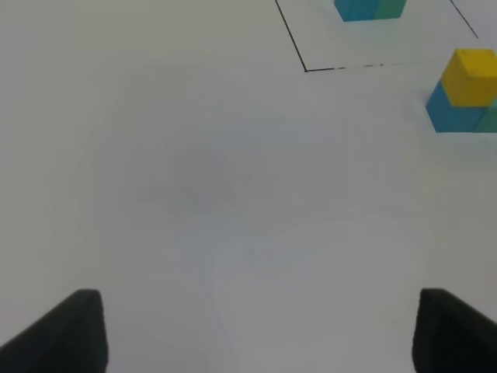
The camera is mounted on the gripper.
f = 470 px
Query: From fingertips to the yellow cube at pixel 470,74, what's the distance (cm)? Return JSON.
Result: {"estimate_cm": 40.3}
